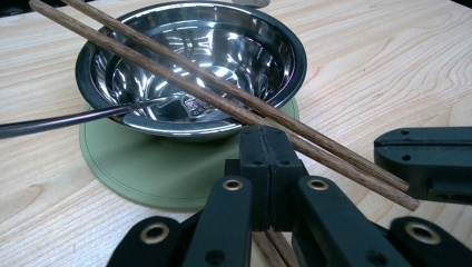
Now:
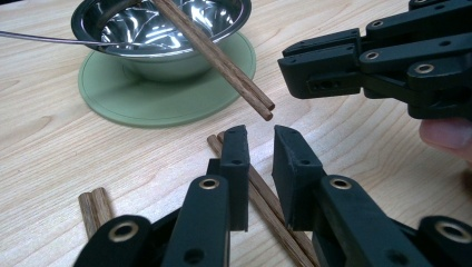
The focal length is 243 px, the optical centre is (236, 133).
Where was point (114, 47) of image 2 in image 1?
[131, 115]
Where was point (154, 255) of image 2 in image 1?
on the gripper
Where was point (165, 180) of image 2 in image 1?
out of view
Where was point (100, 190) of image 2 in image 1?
out of view
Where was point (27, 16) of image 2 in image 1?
[20, 36]
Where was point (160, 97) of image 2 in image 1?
[185, 163]
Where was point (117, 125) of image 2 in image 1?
[129, 202]
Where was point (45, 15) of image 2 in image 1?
[41, 35]
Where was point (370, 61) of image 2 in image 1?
out of view
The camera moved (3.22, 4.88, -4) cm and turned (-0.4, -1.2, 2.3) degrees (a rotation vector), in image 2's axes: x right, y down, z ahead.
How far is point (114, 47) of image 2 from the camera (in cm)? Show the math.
Match in image 1: (131, 115)
Lens distortion: small
Without the rotation = (131, 115) rotated by (0.4, 1.2, -2.3) degrees = (136, 118)
Disparity in y = 118 - 47 = 71 px
Pixels from centre = 118 - 133 = -15 px
Depth = (focal length · move down - pixels from centre · move ahead) / disparity = (243 · 4.88 - (-15) · (-4)) / 71 = (1185.84 - 60) / 71 = 1125.84 / 71 = 15.9 cm
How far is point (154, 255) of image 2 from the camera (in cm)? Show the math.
Match in image 1: it moves with the camera, so can't triangulate
Depth ≈ 5.9 cm
